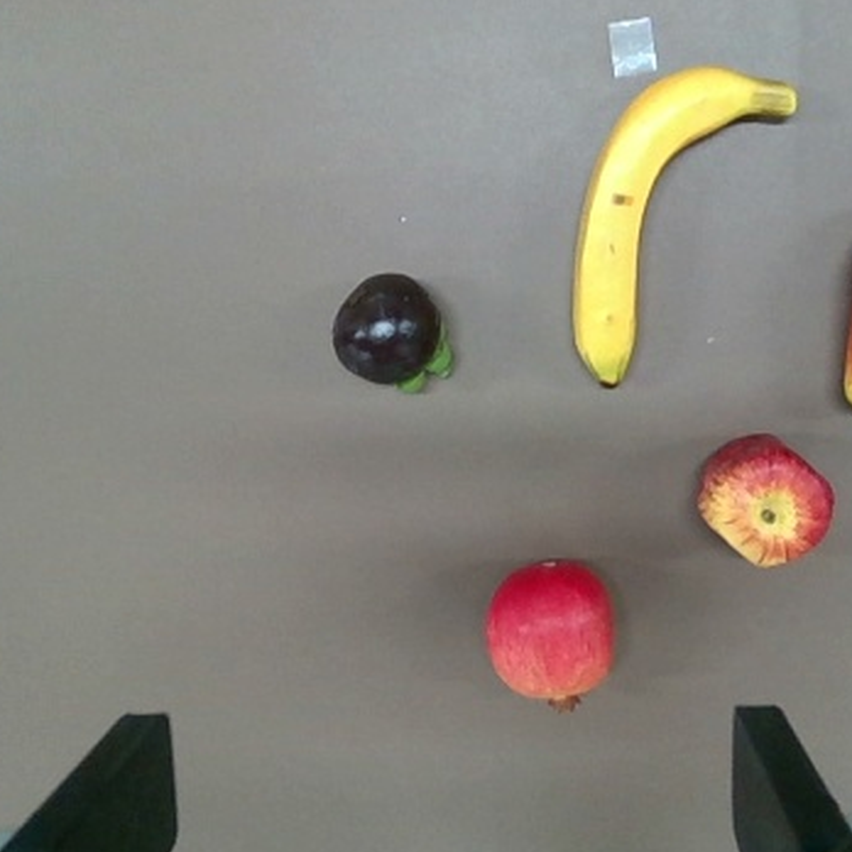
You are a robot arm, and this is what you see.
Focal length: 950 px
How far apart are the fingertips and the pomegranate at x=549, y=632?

36.7 centimetres

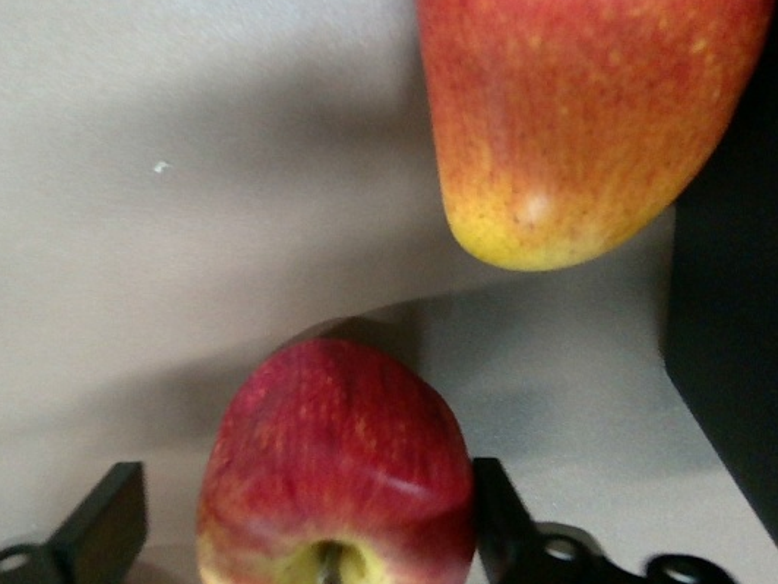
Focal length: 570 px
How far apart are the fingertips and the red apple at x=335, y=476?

5.0 centimetres

